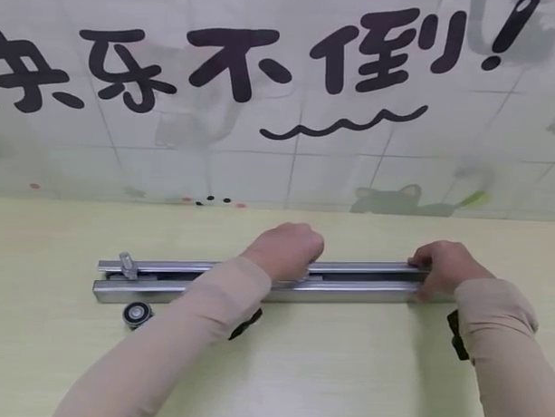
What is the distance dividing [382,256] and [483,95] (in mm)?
364

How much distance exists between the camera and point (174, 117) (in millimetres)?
533

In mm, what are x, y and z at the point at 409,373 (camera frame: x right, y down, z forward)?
(163, 226, 532)

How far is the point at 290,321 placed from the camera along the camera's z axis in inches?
22.22

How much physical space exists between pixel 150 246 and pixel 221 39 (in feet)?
1.073

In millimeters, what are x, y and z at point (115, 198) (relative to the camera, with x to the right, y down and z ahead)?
(-255, -16, 673)

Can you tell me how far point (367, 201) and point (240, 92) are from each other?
287mm

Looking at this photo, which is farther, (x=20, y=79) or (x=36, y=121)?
(x=36, y=121)

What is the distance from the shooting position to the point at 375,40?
0.443 meters

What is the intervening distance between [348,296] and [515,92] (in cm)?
34.0

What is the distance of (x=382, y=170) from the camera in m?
0.619

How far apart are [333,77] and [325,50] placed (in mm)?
37

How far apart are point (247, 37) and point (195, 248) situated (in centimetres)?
31.8

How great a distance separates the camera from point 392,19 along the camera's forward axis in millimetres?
430

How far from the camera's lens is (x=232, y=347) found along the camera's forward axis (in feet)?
1.745

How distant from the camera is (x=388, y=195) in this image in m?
0.663

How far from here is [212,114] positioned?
0.527 metres

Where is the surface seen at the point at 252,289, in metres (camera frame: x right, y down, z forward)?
(-0.023, 0.082, 0.389)

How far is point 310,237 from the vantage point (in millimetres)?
475
